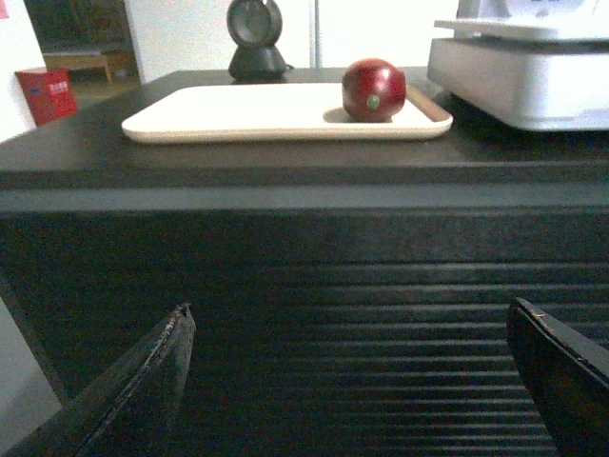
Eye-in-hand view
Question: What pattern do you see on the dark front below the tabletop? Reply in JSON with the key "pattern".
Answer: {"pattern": "horizontal lines"}

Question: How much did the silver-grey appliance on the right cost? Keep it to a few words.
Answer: Can't tell from a photo.

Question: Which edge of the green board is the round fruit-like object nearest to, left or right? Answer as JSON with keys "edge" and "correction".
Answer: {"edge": "right", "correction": "the board is cream-coloured, not green"}

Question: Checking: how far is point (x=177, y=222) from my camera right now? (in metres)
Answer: 0.305 metres.

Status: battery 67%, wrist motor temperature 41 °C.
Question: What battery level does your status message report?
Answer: My status message reports a battery level of 67%.

